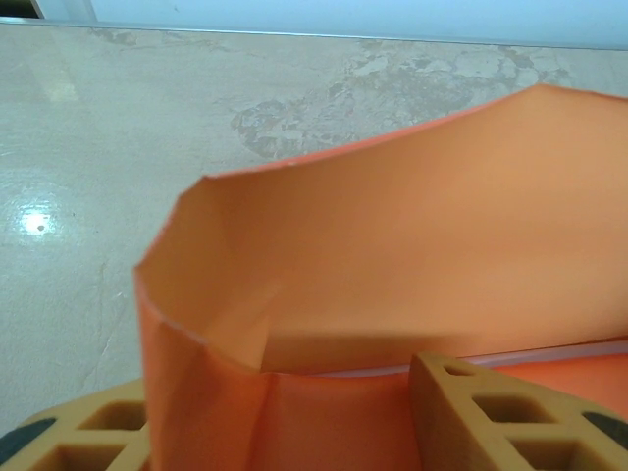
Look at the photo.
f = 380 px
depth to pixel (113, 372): 22 centimetres.
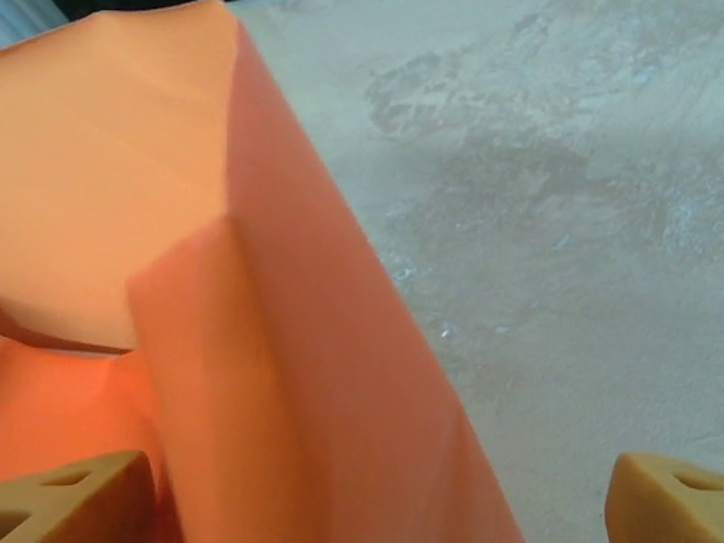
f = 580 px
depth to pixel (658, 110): 30 centimetres.
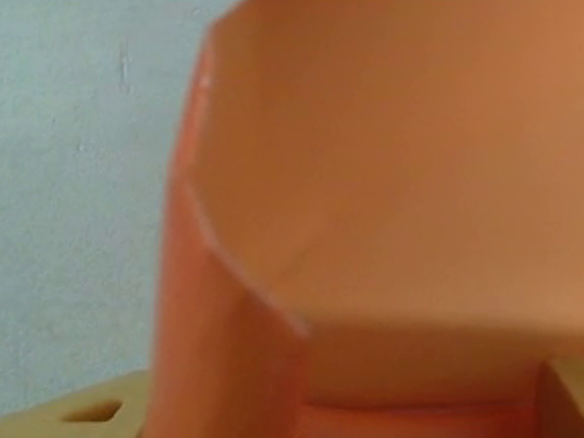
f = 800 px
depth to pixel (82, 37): 30 centimetres.
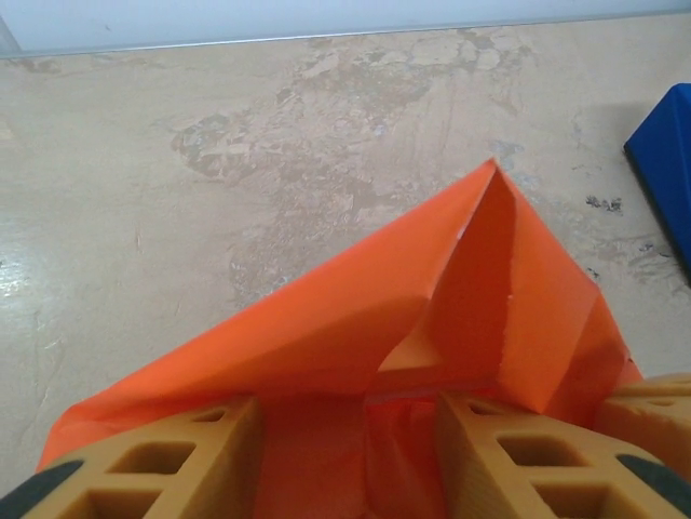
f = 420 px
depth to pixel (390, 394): 9 centimetres.
